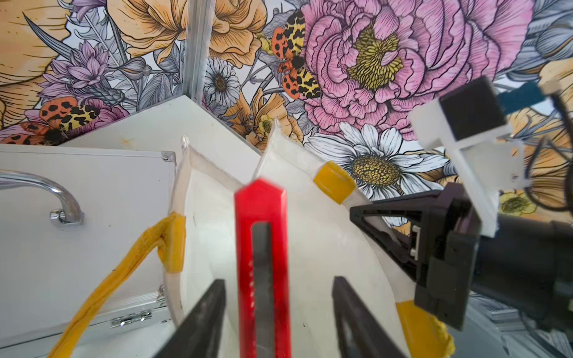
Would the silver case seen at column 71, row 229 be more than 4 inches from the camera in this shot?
yep
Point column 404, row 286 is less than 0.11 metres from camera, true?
nope
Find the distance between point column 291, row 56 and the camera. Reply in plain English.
The z-distance from the camera to point column 291, row 56 is 452 millimetres.
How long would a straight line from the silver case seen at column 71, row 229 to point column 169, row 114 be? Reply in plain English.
A straight line from the silver case seen at column 71, row 229 to point column 169, row 114 would be 399 millimetres long.
